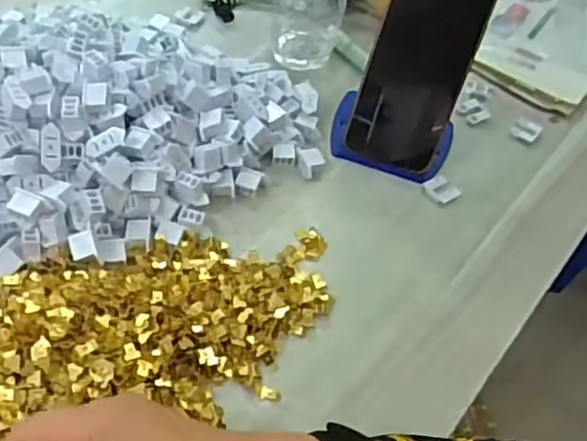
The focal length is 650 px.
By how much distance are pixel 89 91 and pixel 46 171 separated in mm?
67

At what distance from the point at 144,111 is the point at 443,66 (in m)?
0.235

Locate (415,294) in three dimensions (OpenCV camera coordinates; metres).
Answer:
(0.091, 0.056, 0.494)

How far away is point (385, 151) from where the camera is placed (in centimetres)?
55.6

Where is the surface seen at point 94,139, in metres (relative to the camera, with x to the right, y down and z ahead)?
(-0.147, -0.059, 0.473)

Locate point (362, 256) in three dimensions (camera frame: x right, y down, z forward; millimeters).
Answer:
(52, 29, 510)

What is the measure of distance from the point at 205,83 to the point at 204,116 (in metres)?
0.037

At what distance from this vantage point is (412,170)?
55.8 centimetres

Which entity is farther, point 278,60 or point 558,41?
point 558,41

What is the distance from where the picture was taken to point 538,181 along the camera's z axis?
591 millimetres

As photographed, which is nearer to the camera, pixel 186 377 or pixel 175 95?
pixel 186 377

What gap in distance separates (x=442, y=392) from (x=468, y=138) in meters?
0.261

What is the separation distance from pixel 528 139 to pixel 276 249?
10.83 inches

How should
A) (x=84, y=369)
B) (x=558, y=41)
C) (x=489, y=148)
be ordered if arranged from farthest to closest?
(x=558, y=41), (x=489, y=148), (x=84, y=369)

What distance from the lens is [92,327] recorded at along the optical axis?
0.403m

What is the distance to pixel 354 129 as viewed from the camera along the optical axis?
56.6cm

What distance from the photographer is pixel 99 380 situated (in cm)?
39.1

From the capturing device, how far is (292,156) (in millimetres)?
555

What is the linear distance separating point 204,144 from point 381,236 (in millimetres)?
158

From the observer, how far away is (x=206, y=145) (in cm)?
51.7

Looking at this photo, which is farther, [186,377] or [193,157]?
[193,157]

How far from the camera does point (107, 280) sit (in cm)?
44.1

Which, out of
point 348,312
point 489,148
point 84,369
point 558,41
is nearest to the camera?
point 84,369
